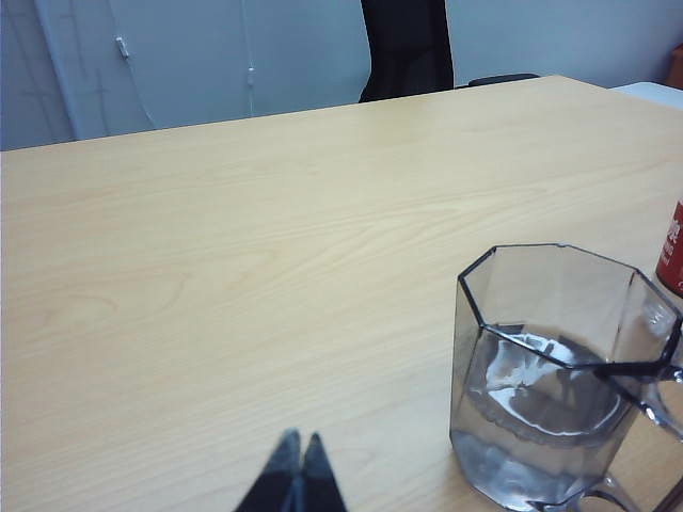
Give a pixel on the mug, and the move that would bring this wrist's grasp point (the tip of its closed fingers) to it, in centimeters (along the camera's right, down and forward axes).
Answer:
(555, 395), offset (8.1, 1.1, 7.6)

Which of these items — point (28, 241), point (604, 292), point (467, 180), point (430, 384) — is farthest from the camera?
point (467, 180)

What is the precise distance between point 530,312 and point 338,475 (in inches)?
4.84

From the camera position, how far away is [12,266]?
39.4cm

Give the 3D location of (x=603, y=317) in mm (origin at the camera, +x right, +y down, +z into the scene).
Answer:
(114, 27, 220)

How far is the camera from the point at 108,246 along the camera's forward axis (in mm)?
418

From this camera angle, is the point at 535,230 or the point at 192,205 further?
the point at 192,205

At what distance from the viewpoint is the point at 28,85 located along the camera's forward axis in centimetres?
154.9

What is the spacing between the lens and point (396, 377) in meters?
0.29

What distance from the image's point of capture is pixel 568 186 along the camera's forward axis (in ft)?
1.69

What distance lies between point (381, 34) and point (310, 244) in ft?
4.51

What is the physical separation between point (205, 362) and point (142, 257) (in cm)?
14.5

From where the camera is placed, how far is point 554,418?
179 mm

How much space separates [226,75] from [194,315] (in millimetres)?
1645

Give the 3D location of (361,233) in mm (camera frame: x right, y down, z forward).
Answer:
(10, -22, 436)

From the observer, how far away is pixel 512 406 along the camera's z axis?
0.610 feet

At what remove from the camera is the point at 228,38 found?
1726 mm

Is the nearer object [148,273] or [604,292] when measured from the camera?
[604,292]
